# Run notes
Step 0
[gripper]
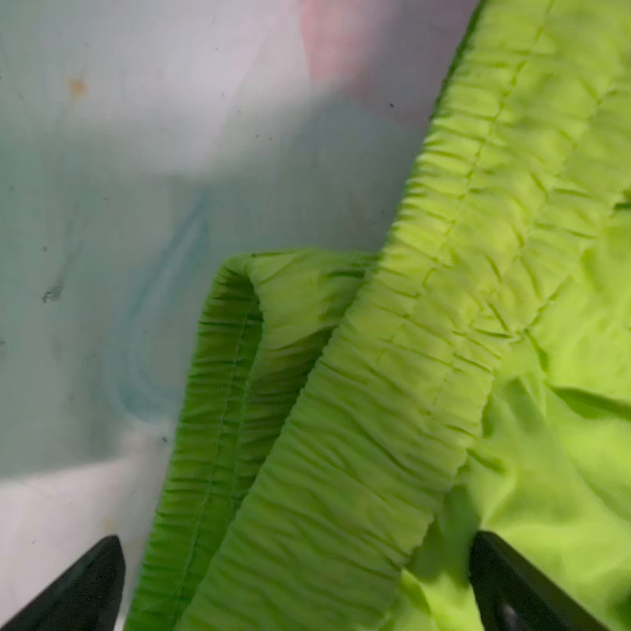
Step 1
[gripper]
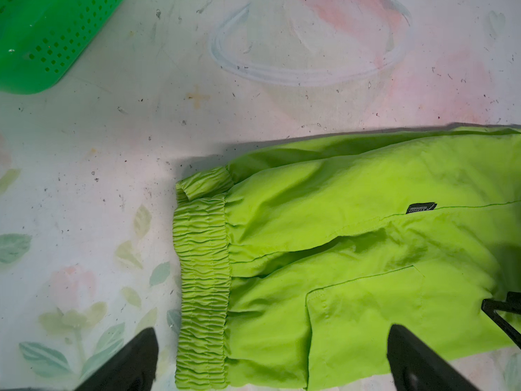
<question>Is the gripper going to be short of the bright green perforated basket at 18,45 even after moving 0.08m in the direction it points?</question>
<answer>Yes.</answer>
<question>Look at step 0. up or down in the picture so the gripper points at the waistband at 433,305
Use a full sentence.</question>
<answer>In the camera picture, the jaws need to travel toward the waistband at 433,305 by going up.</answer>
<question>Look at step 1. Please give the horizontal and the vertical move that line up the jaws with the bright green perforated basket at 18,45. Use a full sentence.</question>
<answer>To face the bright green perforated basket at 18,45 head-on, the hand should translate 0.170m to the left and 0.104m up.</answer>
